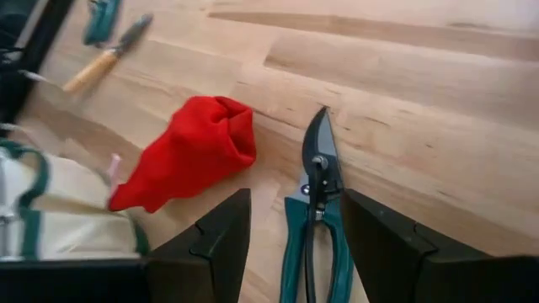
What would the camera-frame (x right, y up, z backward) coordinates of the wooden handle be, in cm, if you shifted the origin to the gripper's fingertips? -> (-26.8, 14.5, -28.6)
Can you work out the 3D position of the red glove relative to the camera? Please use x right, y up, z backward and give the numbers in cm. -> (-5.4, 0.1, -20.4)
